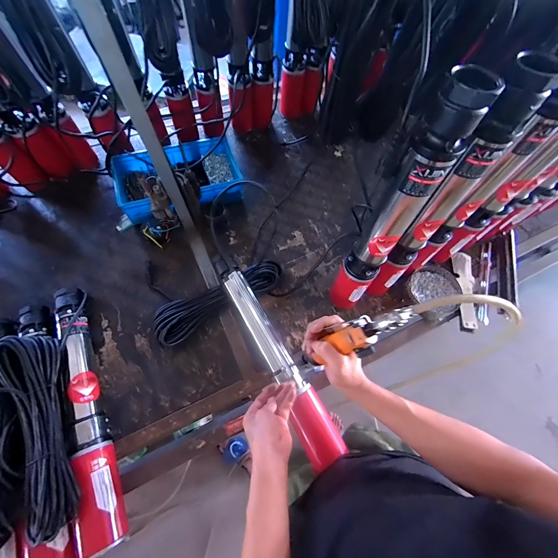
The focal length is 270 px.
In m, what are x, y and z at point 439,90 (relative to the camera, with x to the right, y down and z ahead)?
(0.168, -0.198, 0.280)

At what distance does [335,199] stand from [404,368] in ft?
4.23

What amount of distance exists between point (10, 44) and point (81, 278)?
0.49 m

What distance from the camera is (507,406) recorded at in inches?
59.70

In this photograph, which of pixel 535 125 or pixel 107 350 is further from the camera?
pixel 107 350

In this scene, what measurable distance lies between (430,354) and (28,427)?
5.942 ft

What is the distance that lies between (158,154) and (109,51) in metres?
0.18

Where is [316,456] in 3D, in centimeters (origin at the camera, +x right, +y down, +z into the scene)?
(7.6, 35.7, 53.9)

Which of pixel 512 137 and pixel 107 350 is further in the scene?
pixel 107 350

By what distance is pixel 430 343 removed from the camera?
1.63 meters

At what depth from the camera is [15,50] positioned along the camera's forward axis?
0.45 meters

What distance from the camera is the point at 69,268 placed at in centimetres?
74.3

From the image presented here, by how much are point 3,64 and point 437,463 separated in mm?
938

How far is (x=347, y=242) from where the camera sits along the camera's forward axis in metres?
0.81

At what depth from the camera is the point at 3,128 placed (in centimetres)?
68.7

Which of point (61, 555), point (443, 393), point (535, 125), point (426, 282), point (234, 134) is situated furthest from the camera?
point (443, 393)

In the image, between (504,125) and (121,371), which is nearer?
(504,125)

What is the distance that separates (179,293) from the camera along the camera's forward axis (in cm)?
70.9

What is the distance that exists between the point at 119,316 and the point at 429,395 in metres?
1.78

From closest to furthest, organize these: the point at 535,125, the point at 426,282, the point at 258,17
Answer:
the point at 535,125 → the point at 258,17 → the point at 426,282

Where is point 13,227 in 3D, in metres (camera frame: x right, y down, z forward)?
(-0.782, -0.151, 0.790)

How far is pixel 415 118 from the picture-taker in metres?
0.31

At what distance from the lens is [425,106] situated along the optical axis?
11.76 inches
